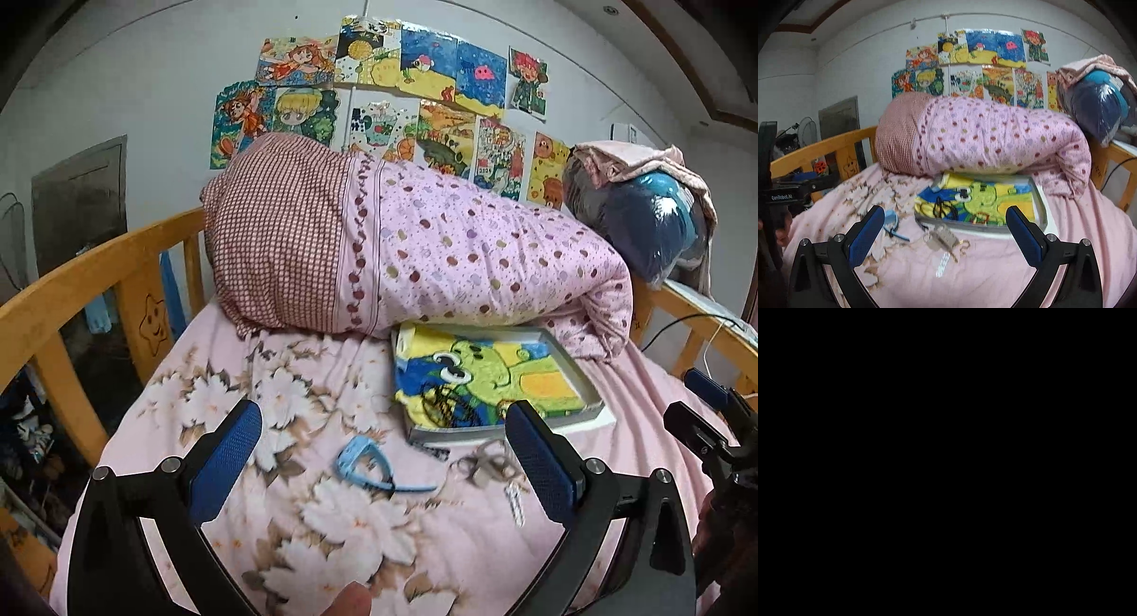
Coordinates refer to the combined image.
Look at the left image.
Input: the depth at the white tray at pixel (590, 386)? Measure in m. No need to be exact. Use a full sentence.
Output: The range from the camera to the white tray at pixel (590, 386) is 0.41 metres.
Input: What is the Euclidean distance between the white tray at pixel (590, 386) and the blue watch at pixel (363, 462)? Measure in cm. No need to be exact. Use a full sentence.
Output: The 3D distance between the white tray at pixel (590, 386) and the blue watch at pixel (363, 462) comes to 41 centimetres.
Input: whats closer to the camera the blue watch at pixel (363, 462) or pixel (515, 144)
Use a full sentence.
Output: Comparing the blue watch at pixel (363, 462) and pixel (515, 144), the smaller distance from the camera belongs to the blue watch at pixel (363, 462).
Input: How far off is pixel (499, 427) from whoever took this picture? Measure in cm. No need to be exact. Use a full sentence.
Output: The depth of pixel (499, 427) is 34 centimetres.
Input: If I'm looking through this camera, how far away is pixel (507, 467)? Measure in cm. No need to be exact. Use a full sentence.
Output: The estimated depth of pixel (507, 467) from the camera is 31 centimetres.
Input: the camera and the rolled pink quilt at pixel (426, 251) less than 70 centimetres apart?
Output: yes
